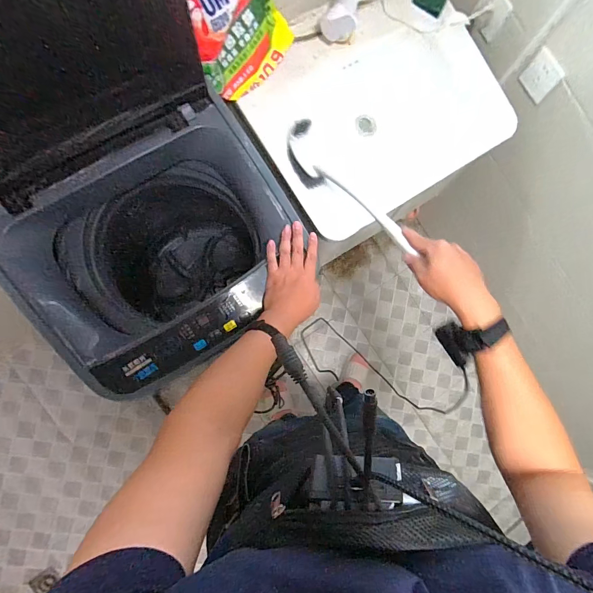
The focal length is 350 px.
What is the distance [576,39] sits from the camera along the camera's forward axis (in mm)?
829

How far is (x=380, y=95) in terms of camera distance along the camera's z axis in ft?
3.155

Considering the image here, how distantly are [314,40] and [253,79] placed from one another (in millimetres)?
198

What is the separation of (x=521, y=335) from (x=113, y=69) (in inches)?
60.62

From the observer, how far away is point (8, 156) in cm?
63.5

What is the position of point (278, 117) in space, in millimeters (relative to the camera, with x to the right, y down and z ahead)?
(-36, -439, 955)

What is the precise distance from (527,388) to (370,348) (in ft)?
4.002

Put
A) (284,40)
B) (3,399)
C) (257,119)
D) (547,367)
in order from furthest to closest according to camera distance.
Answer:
(3,399)
(547,367)
(257,119)
(284,40)

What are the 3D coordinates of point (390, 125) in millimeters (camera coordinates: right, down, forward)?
(263, -452, 986)

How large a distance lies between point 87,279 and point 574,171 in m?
1.292

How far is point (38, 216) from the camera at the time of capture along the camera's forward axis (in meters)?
0.702

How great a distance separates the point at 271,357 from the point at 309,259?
9.06 inches

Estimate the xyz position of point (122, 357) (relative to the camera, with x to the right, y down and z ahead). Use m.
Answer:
(-0.304, 0.116, 0.644)

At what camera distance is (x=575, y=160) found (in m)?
0.962

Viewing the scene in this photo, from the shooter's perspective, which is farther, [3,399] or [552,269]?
[3,399]

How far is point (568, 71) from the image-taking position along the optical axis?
0.873 m

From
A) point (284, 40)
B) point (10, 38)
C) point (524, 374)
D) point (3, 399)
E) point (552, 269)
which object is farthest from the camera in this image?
point (3, 399)

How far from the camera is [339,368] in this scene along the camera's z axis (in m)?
1.592

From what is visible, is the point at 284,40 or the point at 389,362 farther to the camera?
the point at 389,362

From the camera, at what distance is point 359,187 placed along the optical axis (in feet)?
3.011

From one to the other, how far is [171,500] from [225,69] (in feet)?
2.689

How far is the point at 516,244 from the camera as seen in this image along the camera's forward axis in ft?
4.231

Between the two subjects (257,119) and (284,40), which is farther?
(257,119)
